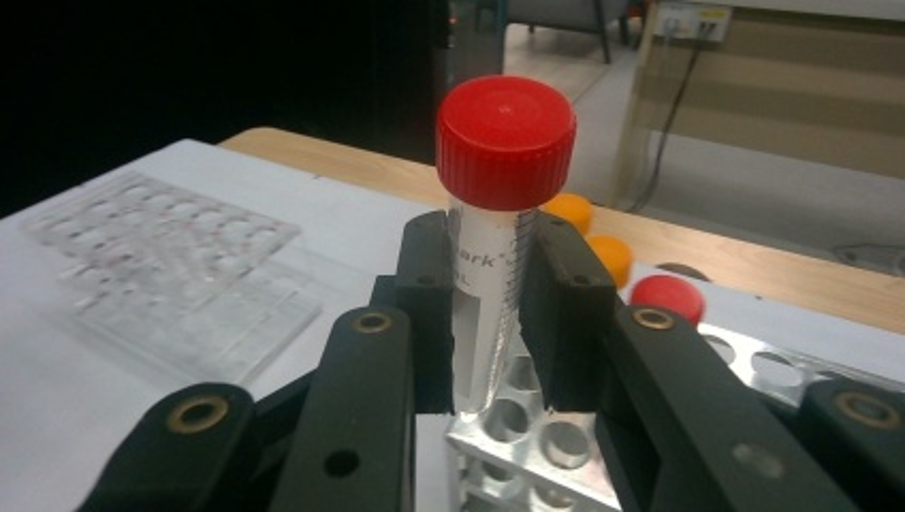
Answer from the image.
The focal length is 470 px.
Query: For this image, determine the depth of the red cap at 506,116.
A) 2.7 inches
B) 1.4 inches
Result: A)
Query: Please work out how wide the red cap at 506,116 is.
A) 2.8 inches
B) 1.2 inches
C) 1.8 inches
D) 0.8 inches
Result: D)
